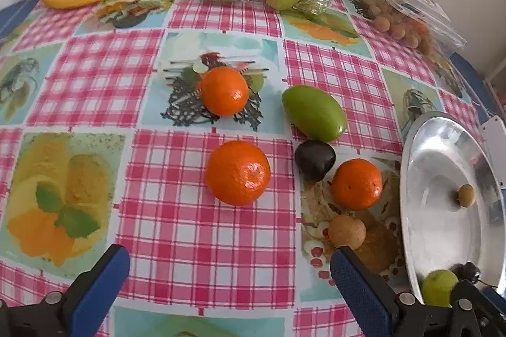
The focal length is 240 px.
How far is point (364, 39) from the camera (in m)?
0.25
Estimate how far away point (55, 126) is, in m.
0.17
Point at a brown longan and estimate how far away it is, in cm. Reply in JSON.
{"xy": [347, 231], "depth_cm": 14.3}
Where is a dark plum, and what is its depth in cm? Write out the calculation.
Pixel: (315, 160)
Edges: (306, 140), (325, 176)
Size in pixels = √((325 - 306)² + (176 - 140)²) = 41 px
Physical size ≈ 2.9 cm
Distance = focal length · physical size / size in pixels = 240 · 2.9 / 41 = 17.0 cm
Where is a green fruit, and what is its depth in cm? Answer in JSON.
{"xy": [315, 113], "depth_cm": 16.4}
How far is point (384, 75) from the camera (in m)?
0.23
